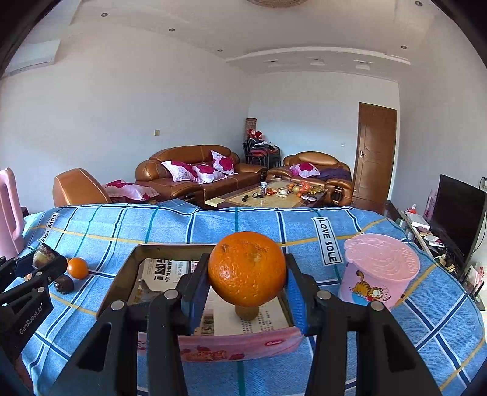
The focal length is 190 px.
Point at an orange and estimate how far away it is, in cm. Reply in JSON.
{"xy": [247, 273], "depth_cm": 9.0}
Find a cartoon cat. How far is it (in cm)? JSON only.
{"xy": [362, 288], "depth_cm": 15.9}
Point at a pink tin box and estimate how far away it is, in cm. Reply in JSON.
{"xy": [383, 264], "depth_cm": 15.3}
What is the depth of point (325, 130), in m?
3.505
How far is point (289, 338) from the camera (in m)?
0.131
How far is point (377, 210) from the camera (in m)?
2.931
